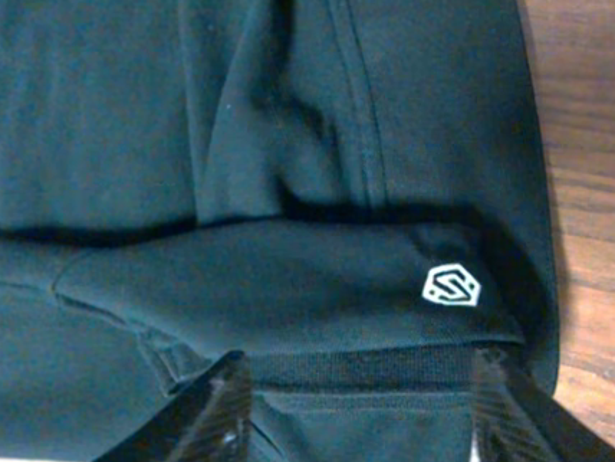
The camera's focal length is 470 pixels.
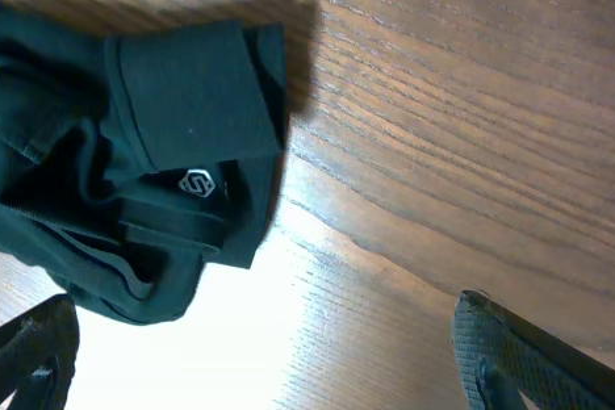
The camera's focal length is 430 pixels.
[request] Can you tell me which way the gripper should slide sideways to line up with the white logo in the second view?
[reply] left
